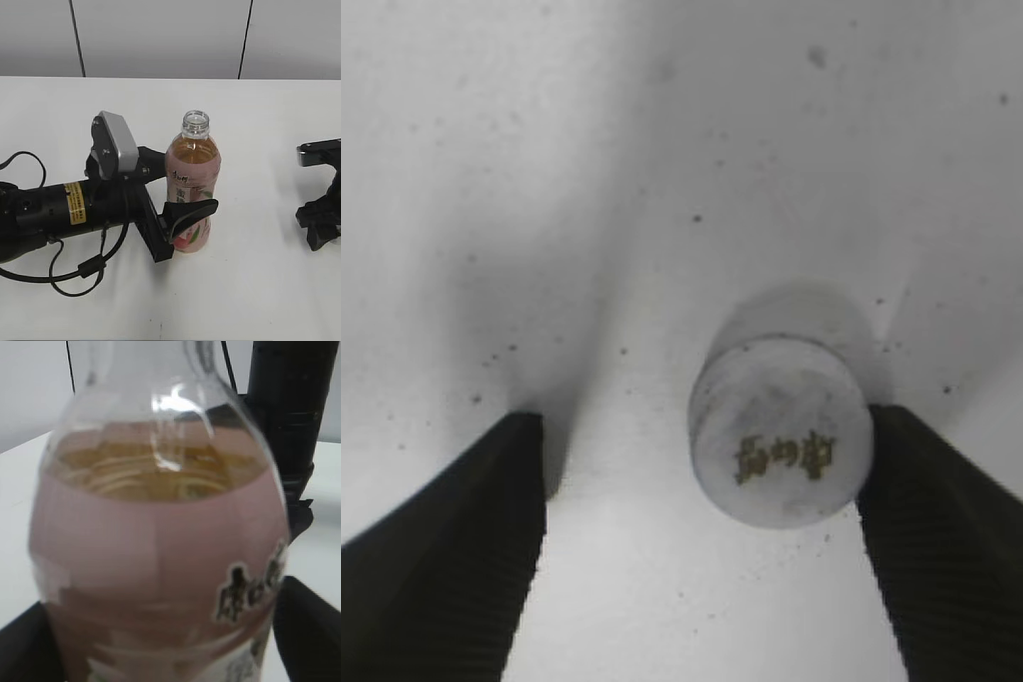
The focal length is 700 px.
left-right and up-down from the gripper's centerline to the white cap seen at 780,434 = Right by 11 mm / up by 13 mm
